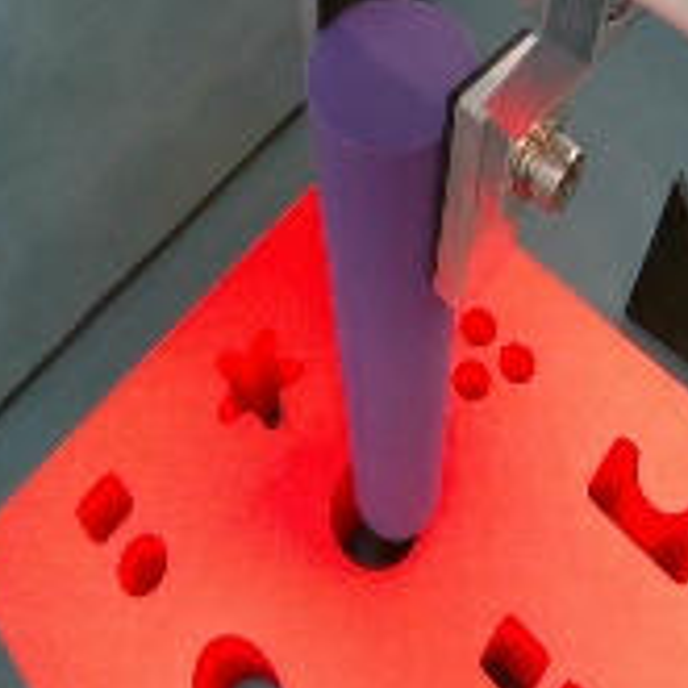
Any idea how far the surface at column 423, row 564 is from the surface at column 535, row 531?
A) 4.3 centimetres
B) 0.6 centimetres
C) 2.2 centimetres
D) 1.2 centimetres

A

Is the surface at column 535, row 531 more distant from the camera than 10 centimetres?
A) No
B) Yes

B

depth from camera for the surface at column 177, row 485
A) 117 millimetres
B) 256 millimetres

B

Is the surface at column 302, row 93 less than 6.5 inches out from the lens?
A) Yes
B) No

B

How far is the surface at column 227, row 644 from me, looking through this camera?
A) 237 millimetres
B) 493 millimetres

A

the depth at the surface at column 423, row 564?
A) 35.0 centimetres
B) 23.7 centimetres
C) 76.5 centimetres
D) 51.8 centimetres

B

